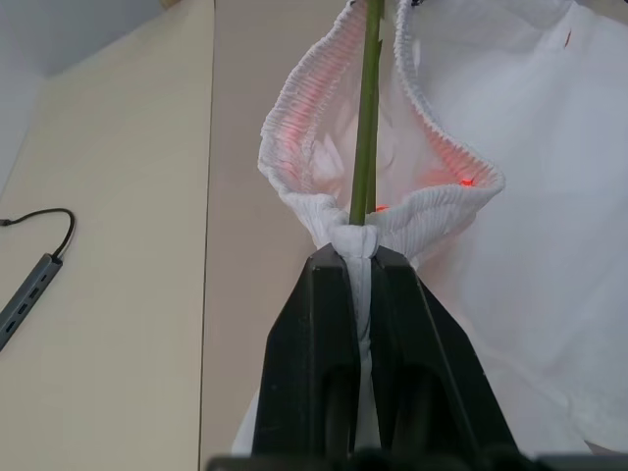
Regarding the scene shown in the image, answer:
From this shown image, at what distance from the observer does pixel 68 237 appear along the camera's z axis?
0.441 m

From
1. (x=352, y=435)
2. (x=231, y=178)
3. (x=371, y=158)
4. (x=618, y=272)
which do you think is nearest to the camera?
(x=352, y=435)

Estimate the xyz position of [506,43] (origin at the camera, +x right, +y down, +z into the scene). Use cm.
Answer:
(14.9, -14.9, 29.4)

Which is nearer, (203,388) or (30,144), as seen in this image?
(203,388)

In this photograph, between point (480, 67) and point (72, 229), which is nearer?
point (480, 67)

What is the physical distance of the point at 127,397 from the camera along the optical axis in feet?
0.984

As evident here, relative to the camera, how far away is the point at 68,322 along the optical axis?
37.5 cm

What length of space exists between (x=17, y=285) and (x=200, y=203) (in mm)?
258

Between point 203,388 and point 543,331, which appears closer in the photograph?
point 543,331

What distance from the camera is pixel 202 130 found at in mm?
433

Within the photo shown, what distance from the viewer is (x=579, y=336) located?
7.71 inches

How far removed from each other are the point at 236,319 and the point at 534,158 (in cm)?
23.2

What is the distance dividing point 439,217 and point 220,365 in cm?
21.6

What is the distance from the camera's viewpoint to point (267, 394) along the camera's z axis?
0.197 feet

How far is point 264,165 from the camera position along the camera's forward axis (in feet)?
0.478

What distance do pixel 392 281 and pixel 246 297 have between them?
0.235m

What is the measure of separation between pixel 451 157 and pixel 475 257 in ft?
0.362

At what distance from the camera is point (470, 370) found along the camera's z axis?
0.204ft

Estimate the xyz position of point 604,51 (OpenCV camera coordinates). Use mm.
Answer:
(199, -126, 259)

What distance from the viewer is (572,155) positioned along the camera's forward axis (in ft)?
0.779

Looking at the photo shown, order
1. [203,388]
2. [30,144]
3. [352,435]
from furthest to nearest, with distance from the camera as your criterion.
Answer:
[30,144] > [203,388] > [352,435]

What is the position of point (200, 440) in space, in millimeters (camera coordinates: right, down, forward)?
(-75, 136, 255)

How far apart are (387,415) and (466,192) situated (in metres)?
0.076
